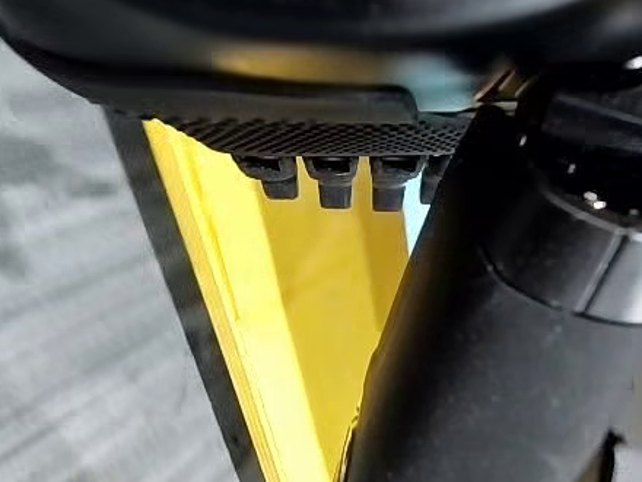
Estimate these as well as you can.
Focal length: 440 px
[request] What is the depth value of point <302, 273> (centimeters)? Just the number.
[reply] 69.8
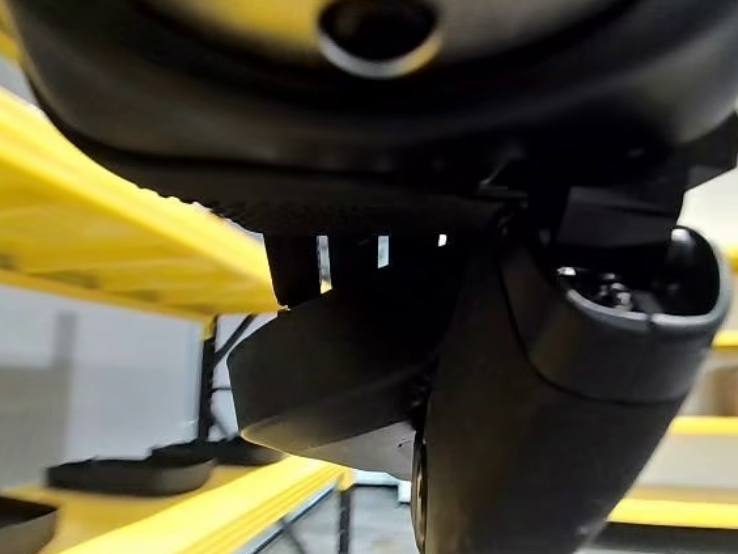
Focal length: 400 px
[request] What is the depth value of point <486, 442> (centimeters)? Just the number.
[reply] 7.2
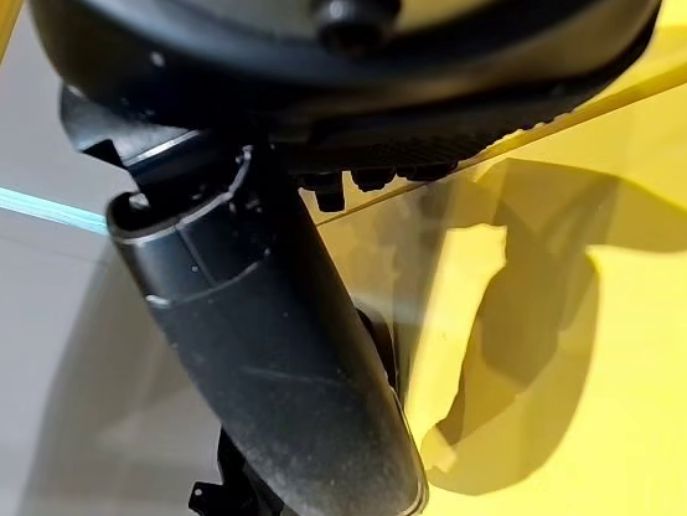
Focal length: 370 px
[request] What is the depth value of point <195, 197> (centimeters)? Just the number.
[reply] 6.1
